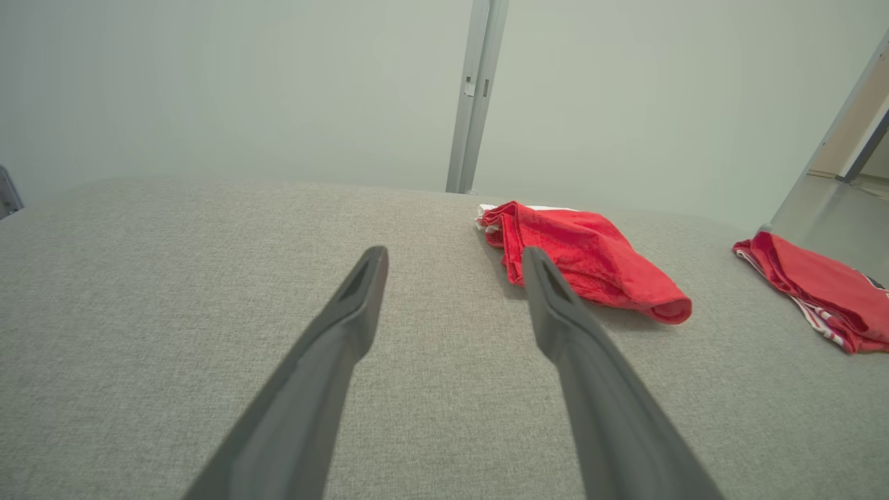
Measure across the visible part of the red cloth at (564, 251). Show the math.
Actual span ~ 17.5 cm
Endpoints: (486, 231), (668, 278)
Span in pixels = sqrt((668 - 486)**2 + (278 - 231)**2) = 188 px
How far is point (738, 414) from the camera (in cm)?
24.1
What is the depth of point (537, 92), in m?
0.75
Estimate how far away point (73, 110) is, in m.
0.64
